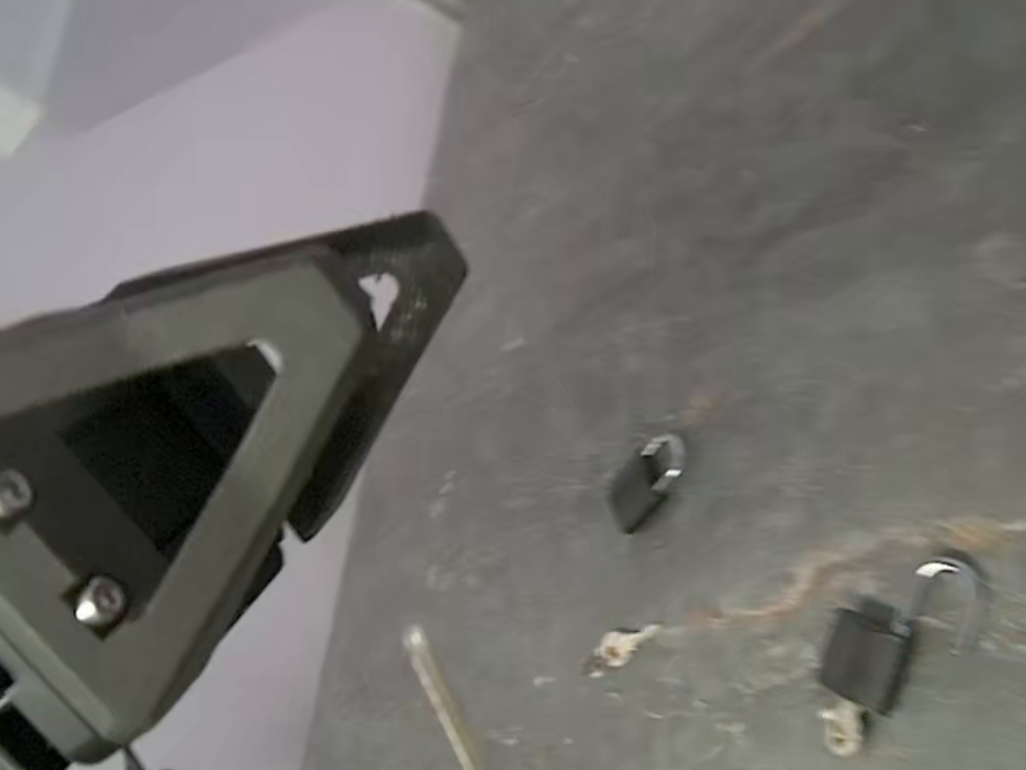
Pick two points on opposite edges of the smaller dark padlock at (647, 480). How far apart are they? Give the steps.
Real size ~ 5.1 cm
Endpoints: (613, 515), (684, 443)
Apparent size = sqrt((684 - 613)**2 + (515 - 443)**2) = 101 px
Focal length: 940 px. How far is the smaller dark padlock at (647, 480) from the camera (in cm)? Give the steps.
Distance from the camera = focal length * real size / apparent size = 940 * 5.1 / 101 = 47.5 cm
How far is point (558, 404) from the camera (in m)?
0.566
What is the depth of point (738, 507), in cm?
42.6
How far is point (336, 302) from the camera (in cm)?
14.3
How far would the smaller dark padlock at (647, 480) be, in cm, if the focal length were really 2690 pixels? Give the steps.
Distance from the camera = focal length * real size / apparent size = 2690 * 5.1 / 101 = 135.8 cm
